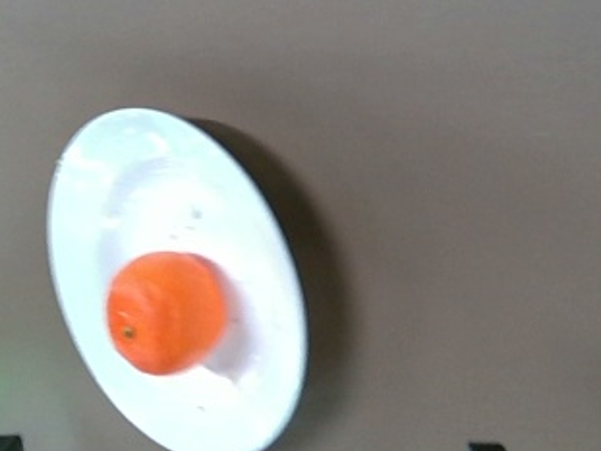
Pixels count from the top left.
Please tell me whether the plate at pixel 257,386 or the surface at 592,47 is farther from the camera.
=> The plate at pixel 257,386.
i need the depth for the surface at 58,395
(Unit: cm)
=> Approx. 64.6 cm.
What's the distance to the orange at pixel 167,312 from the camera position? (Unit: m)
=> Approx. 0.434 m.
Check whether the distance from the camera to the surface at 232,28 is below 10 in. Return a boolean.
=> False
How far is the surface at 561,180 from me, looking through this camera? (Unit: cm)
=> Approx. 32.7 cm.
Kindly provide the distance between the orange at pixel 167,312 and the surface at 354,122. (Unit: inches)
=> Approx. 6.1 in.
